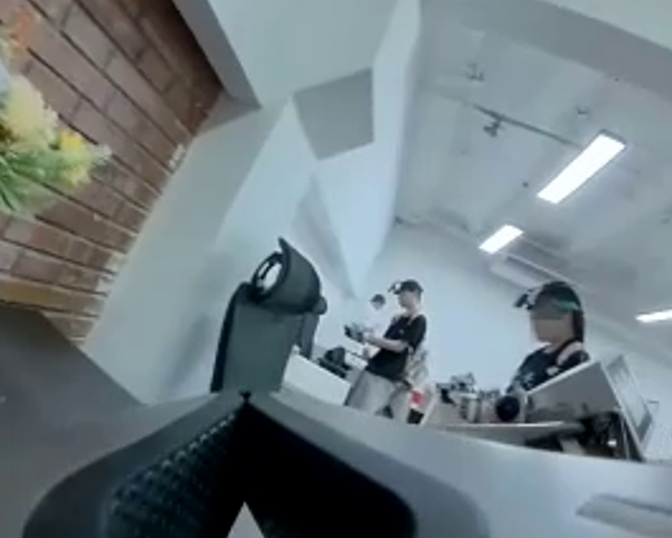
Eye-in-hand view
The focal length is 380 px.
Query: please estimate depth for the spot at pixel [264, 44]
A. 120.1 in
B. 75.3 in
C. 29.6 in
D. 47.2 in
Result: C
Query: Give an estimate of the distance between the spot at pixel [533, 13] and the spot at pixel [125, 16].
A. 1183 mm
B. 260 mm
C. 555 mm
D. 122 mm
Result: A
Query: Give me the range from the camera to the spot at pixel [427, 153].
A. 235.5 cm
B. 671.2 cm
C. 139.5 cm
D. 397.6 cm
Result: D
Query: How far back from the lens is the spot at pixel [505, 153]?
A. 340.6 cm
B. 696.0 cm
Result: A
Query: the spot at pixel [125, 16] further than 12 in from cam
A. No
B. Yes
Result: B
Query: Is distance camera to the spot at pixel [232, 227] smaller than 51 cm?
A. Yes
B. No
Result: B
